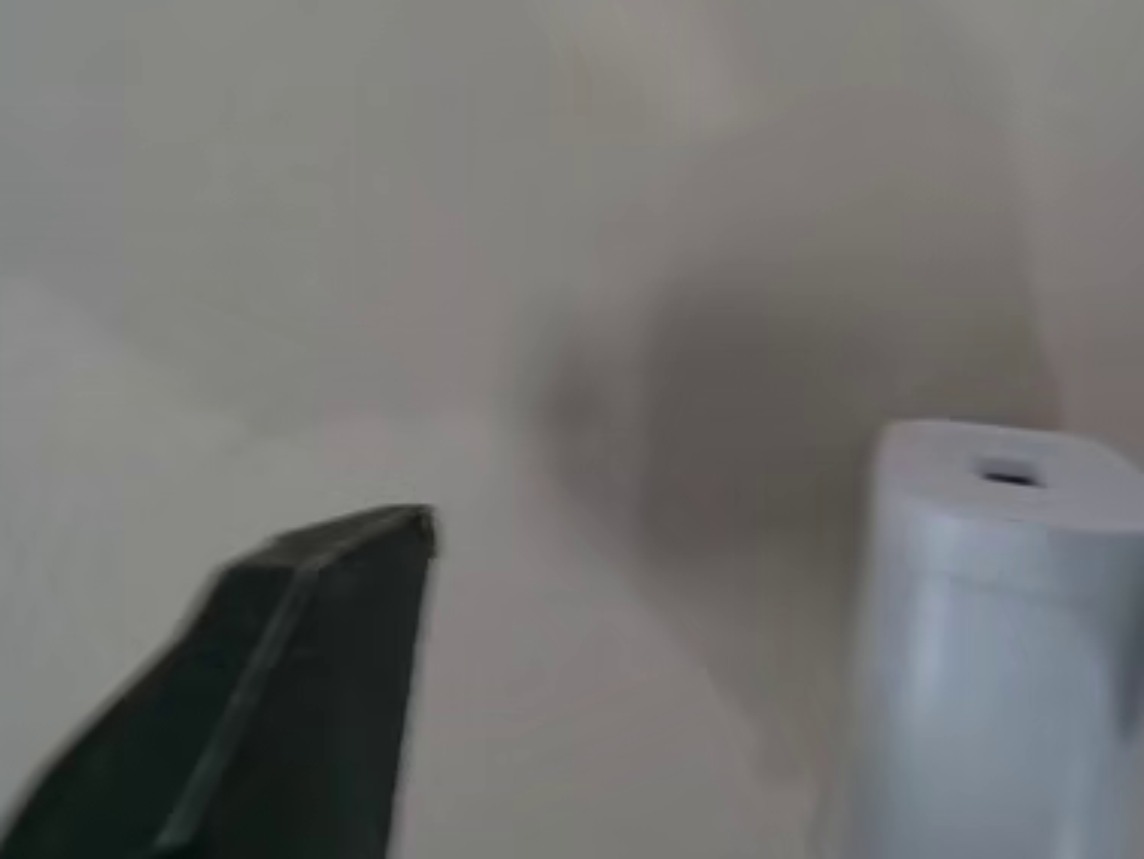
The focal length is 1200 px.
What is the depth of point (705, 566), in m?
0.12
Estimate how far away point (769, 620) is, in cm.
12.6
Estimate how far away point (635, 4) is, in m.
0.11
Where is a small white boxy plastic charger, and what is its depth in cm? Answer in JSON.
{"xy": [1021, 544], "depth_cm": 8.8}
